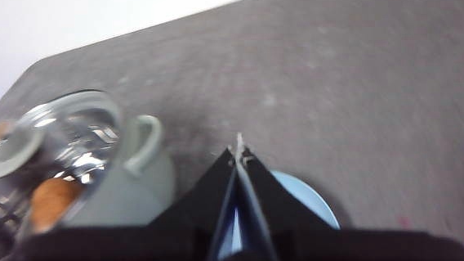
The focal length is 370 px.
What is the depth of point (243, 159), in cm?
11.5
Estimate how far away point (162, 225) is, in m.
0.075
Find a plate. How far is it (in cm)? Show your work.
Pixel: (317, 204)
Edges: (277, 171), (336, 219)
Apparent size = sqrt((336 - 277)^2 + (219 - 171)^2) = 76 px
True size: about 8.3 cm
Distance from the camera = focal length * true size / apparent size = 370 * 8.3 / 76 = 40.4 cm
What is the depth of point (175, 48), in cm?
77.6
